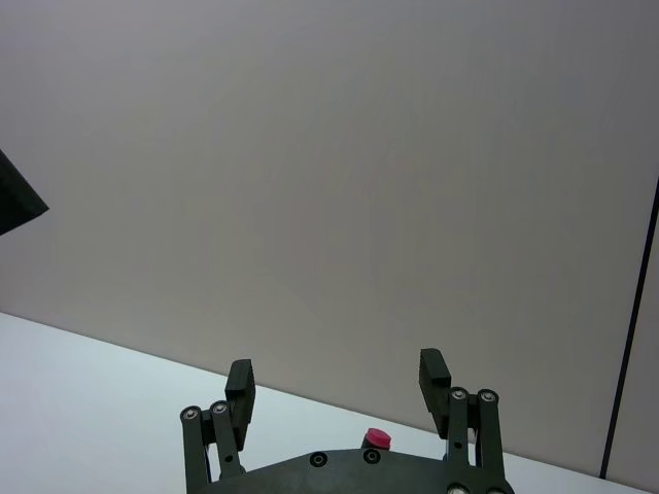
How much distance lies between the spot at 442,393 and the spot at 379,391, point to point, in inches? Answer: 13.1 in
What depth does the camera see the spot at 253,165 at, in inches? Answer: 17.7 in
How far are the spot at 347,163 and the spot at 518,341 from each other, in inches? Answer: 9.1 in
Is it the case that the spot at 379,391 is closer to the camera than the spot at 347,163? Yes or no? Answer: No
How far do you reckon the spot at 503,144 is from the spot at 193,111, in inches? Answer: 13.2 in
